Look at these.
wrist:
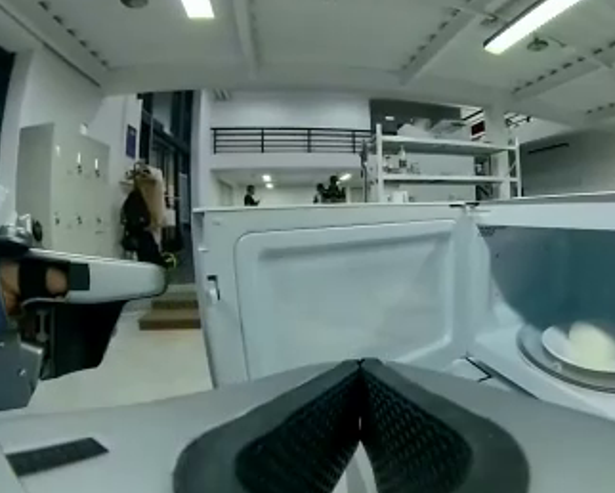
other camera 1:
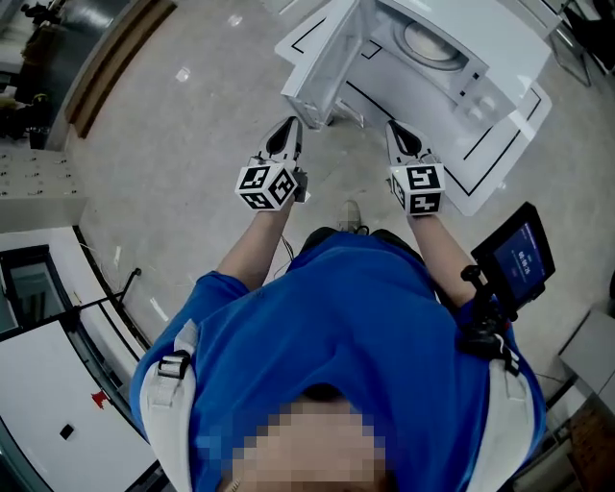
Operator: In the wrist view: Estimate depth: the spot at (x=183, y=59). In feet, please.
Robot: 9.8 feet
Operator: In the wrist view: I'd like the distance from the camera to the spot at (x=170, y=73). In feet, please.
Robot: 10.1 feet
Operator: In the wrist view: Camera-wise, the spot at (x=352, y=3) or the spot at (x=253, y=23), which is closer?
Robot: the spot at (x=352, y=3)
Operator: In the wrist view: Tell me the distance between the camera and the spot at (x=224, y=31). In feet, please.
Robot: 8.1 feet
